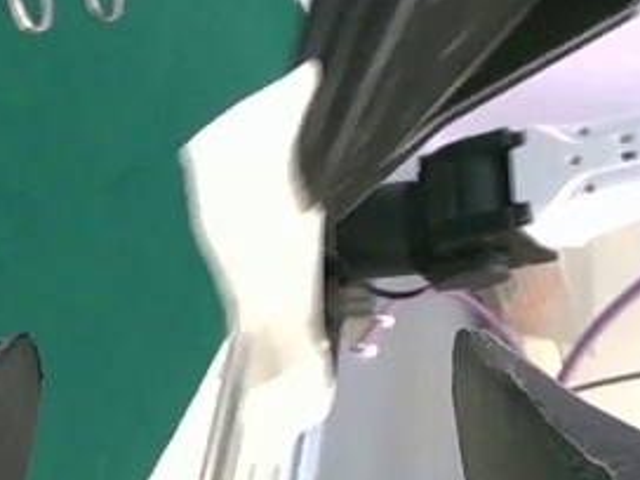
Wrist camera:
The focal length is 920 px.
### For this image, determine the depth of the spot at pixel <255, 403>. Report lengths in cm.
~14.8 centimeters

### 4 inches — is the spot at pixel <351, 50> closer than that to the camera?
no

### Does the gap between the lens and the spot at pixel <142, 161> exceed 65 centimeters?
no

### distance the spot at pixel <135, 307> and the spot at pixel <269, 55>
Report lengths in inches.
~9.0 inches

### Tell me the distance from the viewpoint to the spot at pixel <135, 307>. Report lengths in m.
~0.402 meters

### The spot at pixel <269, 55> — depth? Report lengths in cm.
~57.1 centimeters

